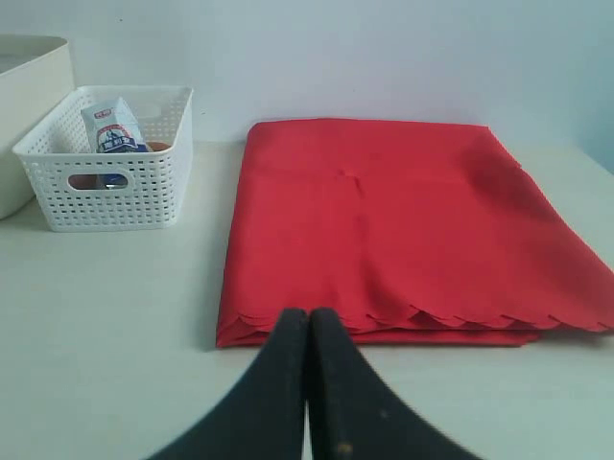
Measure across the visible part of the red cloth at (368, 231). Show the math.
Physical size ≈ 32.8 cm
Endpoints: (230, 233), (571, 230)
Size in the image = √((571 − 230)² + (233 − 230)²) = 341 px
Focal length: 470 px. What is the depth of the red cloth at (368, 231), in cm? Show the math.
Depth = focal length × physical size ÷ size in the image = 470 × 32.8 ÷ 341 = 45.2 cm
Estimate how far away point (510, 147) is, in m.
0.69
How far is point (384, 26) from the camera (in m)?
0.60
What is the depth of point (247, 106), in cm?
66.1
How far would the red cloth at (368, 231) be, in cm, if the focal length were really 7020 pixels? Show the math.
Depth = focal length × physical size ÷ size in the image = 7020 × 32.8 ÷ 341 = 675.2 cm
